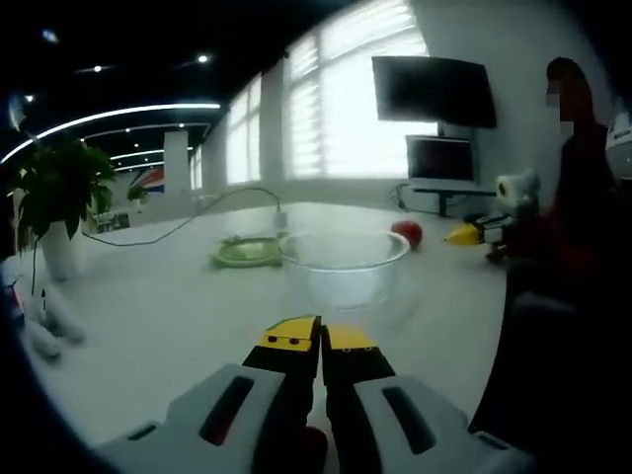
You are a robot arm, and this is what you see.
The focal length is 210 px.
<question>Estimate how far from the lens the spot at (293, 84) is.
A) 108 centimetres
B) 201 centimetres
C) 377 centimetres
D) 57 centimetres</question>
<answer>B</answer>
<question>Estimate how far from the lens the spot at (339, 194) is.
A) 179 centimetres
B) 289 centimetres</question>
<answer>A</answer>
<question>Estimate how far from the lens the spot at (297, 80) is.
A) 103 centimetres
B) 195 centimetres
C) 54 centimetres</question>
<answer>B</answer>
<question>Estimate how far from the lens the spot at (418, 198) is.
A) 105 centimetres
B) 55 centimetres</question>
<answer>A</answer>
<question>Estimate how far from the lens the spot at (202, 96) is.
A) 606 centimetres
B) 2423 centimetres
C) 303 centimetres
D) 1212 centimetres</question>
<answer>C</answer>
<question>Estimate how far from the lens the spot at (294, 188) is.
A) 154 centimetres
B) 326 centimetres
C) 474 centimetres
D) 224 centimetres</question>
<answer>D</answer>
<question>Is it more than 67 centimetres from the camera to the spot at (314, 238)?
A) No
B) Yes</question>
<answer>A</answer>
